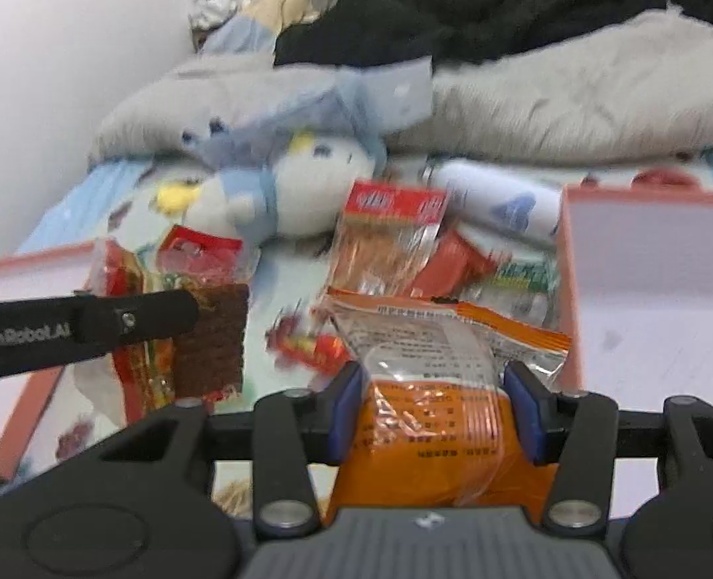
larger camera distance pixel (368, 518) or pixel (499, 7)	pixel (499, 7)
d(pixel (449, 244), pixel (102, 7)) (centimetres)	150.0
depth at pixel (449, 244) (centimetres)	44.5
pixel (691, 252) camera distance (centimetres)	36.5
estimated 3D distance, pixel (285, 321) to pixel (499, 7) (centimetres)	68.5
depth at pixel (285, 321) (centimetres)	48.6
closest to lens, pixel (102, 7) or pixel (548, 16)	pixel (548, 16)
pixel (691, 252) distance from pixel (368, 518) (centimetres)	43.1
